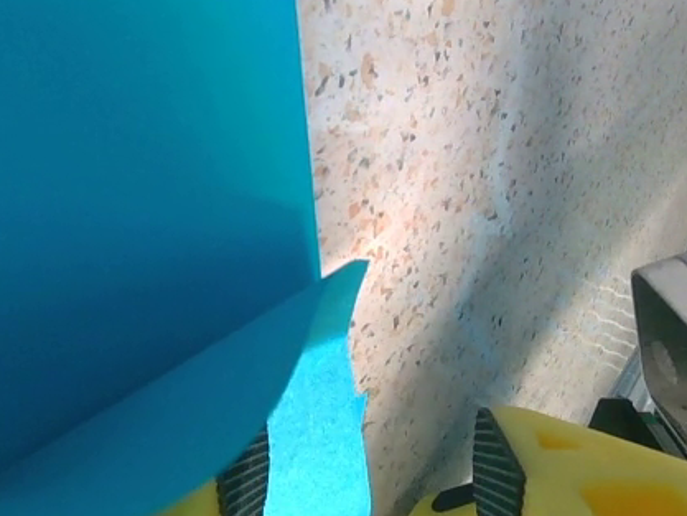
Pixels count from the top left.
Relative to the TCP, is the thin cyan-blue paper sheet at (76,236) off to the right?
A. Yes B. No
B. No
